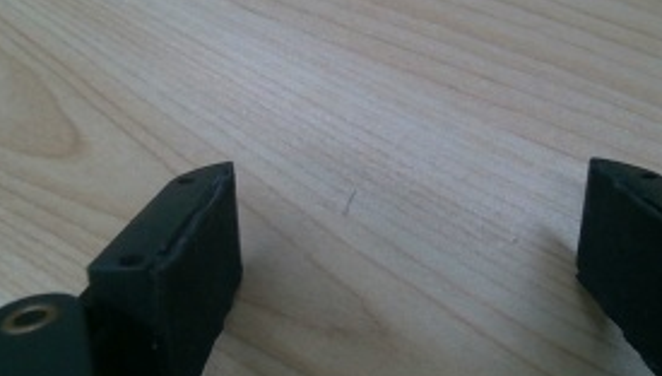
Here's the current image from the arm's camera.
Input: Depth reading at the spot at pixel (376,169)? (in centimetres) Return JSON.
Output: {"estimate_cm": 11.7}
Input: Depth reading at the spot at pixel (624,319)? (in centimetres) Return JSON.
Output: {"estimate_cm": 7.8}
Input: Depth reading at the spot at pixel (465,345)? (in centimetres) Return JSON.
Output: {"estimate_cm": 10.0}
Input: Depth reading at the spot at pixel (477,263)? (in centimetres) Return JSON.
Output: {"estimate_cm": 10.6}
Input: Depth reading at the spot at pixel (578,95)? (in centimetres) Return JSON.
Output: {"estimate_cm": 12.3}
